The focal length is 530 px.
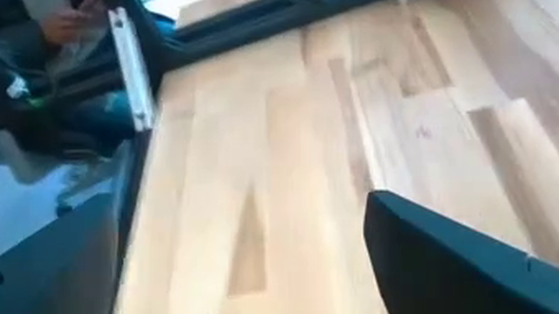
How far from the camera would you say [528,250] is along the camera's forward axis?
1.212 feet

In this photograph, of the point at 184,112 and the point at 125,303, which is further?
the point at 184,112

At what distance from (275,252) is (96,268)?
13.68 inches

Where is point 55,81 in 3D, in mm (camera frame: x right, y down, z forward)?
(-329, -110, 737)

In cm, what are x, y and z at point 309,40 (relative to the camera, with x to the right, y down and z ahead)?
(3.3, -13.6, 62.2)

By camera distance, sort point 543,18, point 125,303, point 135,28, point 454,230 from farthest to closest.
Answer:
point 135,28
point 543,18
point 125,303
point 454,230

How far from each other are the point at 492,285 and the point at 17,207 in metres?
2.11

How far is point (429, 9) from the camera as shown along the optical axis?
0.58m

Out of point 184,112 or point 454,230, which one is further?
point 184,112

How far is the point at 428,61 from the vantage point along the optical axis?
20.77 inches

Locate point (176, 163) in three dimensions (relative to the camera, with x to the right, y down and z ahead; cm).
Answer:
(-10.7, 0.7, 54.6)

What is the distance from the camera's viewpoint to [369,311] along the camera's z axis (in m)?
0.37

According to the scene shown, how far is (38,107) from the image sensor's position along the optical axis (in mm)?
719

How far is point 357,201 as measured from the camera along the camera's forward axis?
0.44 meters

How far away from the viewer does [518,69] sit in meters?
0.48

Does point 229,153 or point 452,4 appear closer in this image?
point 229,153

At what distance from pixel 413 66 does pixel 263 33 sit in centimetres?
20.4

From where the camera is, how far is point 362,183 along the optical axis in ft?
1.48

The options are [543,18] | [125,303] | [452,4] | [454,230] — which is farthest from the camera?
[452,4]

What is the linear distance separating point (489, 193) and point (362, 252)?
9.9 centimetres

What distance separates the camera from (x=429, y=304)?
0.09 metres

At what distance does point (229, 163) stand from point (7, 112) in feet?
1.34

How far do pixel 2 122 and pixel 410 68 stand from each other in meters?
0.57
